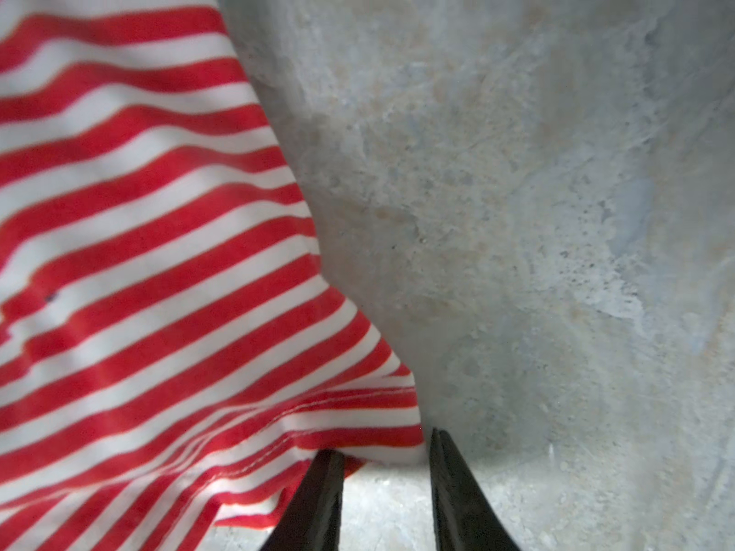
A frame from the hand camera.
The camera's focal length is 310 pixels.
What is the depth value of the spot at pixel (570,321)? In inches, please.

3.4 in

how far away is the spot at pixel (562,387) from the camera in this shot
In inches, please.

3.5 in

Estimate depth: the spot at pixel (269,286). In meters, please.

0.079 m

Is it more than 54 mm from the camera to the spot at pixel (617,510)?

Yes

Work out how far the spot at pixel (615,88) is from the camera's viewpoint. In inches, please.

3.0 in

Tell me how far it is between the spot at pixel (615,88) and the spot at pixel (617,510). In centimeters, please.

11.6 cm

